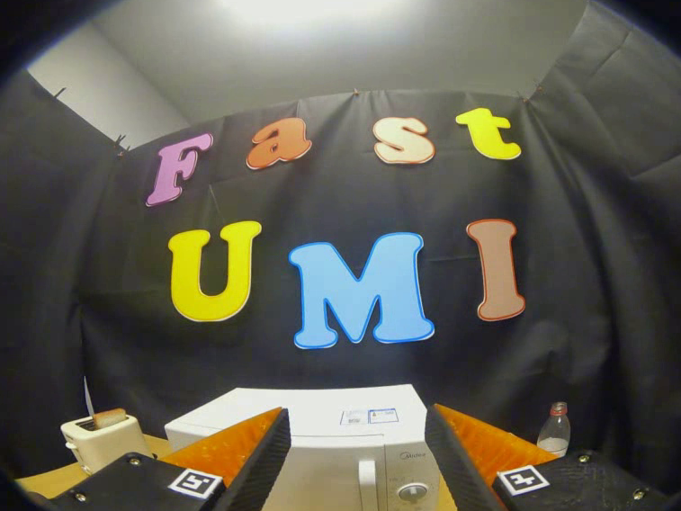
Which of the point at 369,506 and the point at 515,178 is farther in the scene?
the point at 515,178

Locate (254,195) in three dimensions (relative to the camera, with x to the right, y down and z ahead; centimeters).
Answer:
(-25.8, -21.1, 84.6)

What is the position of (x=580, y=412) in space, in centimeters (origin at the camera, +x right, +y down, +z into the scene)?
(62.7, 44.3, 46.2)

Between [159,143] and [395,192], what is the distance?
3.298 ft

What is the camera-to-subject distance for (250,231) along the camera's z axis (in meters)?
0.801

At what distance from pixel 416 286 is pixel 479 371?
292 mm

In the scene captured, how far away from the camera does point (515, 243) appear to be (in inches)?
27.13

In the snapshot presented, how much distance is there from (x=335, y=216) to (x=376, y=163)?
22.8 centimetres

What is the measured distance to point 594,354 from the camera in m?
0.504

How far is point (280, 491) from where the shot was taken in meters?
0.261

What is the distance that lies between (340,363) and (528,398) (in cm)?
50.1

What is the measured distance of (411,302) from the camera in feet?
2.234

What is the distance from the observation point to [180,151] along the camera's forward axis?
3.138 ft

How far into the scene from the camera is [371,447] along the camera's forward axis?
0.876 ft

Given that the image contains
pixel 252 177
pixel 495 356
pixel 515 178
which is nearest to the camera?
pixel 495 356

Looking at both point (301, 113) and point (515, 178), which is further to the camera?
point (301, 113)

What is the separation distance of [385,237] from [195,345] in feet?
1.999

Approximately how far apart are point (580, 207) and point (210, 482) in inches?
38.84

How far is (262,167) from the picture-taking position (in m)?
0.880

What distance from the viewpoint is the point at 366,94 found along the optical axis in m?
0.953

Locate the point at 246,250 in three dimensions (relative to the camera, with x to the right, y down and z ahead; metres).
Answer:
(-0.256, -0.021, 0.782)

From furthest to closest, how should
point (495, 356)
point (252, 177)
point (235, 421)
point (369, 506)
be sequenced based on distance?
point (252, 177) > point (495, 356) > point (235, 421) > point (369, 506)

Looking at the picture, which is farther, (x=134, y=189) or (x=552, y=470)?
(x=134, y=189)
